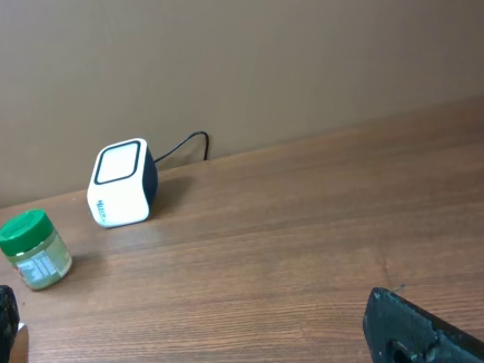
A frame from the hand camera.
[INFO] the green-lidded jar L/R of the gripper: left
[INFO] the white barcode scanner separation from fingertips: 43.1 cm
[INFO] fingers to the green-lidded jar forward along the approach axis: 28.0 cm
